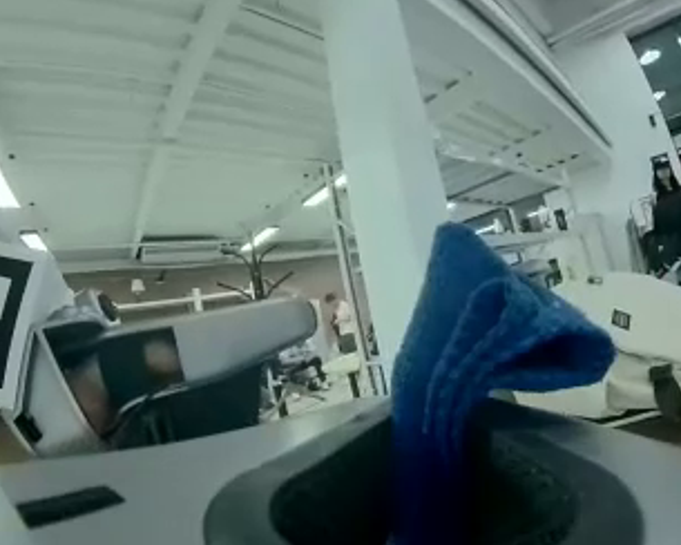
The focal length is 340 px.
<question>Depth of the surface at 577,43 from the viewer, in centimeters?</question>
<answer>Approximately 419 centimeters.</answer>
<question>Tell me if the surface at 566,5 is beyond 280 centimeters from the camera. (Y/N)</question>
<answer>Y</answer>
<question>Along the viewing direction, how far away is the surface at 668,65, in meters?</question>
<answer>3.19 meters from the camera.</answer>
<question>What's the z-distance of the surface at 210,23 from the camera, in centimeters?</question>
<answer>146 centimeters.</answer>
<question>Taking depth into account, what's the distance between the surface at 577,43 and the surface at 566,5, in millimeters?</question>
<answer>I get 752 millimeters.</answer>
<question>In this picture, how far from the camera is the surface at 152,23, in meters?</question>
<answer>Around 1.54 meters.</answer>
